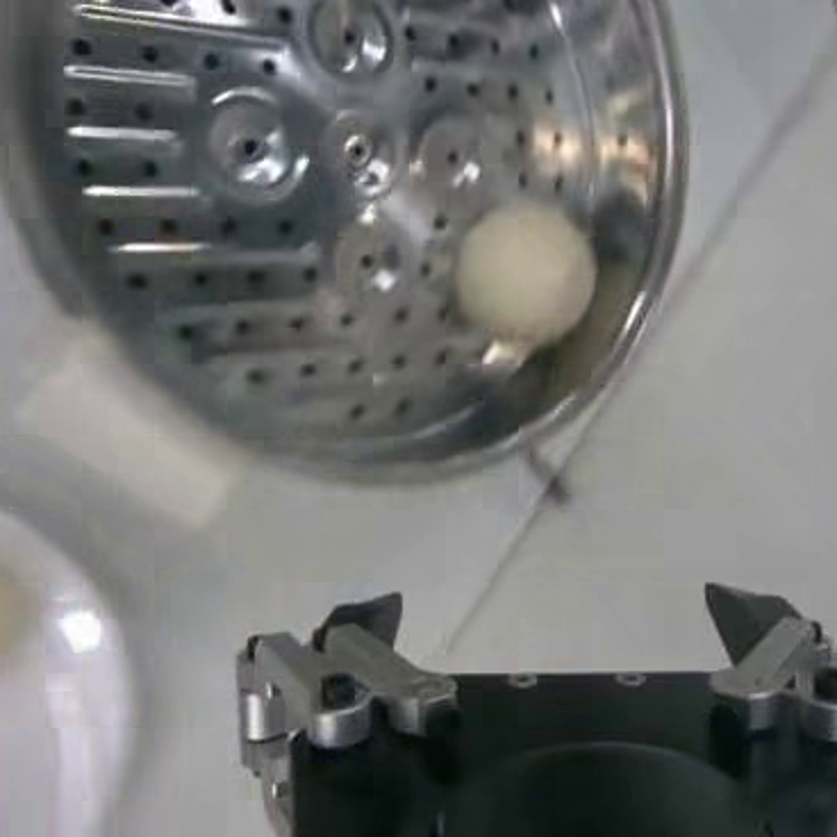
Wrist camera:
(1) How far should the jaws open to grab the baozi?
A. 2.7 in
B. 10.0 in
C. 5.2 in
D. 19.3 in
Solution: A.
